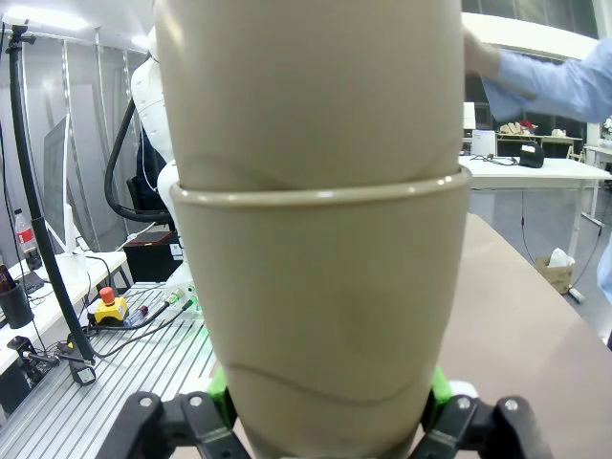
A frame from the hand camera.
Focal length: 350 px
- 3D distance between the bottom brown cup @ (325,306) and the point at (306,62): 1.8 inches
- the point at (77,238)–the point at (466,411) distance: 50.8 inches
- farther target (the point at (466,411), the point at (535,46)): the point at (535,46)
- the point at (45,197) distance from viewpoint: 39.8 inches
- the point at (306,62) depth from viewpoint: 2.1 inches
